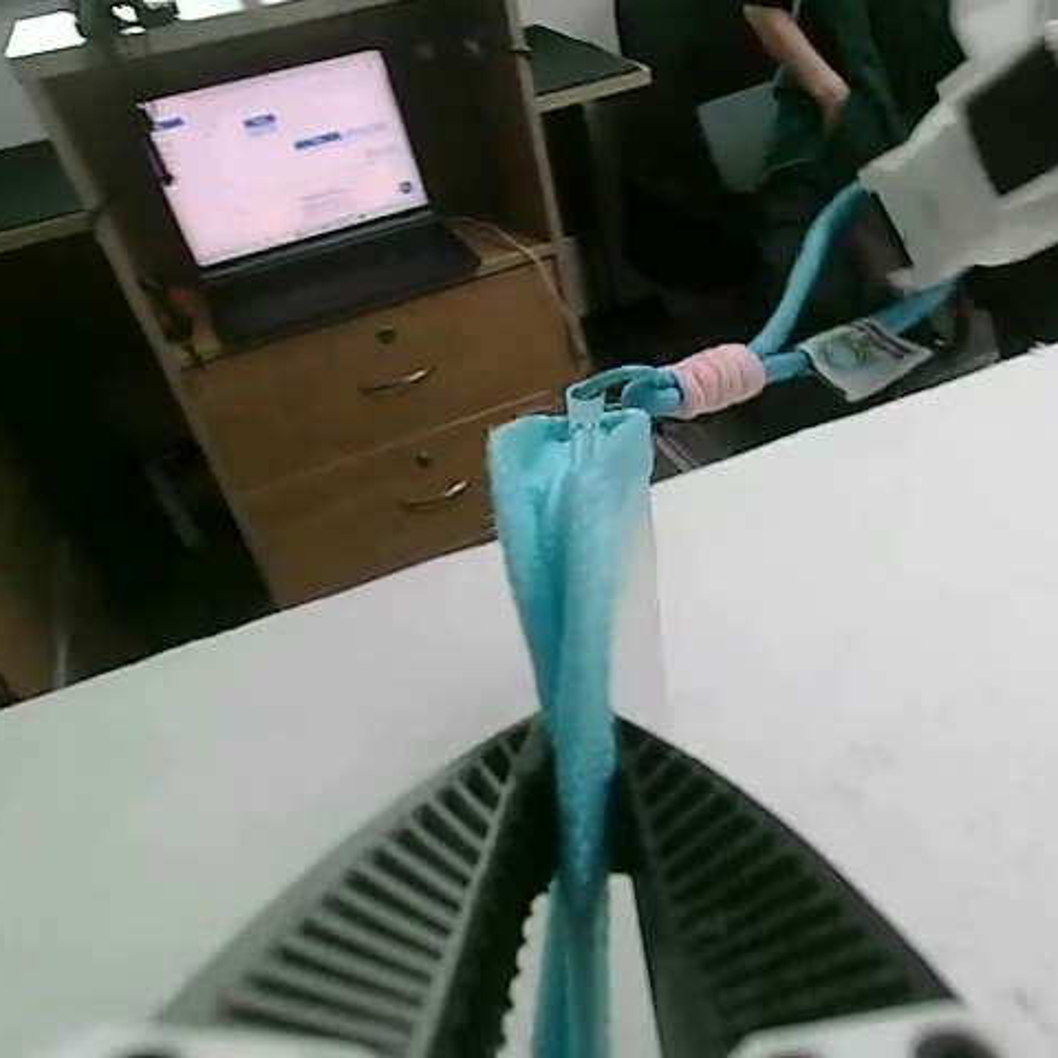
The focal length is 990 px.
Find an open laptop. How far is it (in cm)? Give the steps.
Location: (281, 155)
Opposite edges: (279, 72), (343, 312)
Apparent span = √((343 - 279)² + (312 - 72)²) = 248 px
Physical span ≈ 32.3 cm
Distance = focal length × physical span / apparent span = 990 × 32.3 / 248 = 128.9 cm
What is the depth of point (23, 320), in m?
1.595
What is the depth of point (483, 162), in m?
1.359
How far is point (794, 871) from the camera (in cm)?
9.8
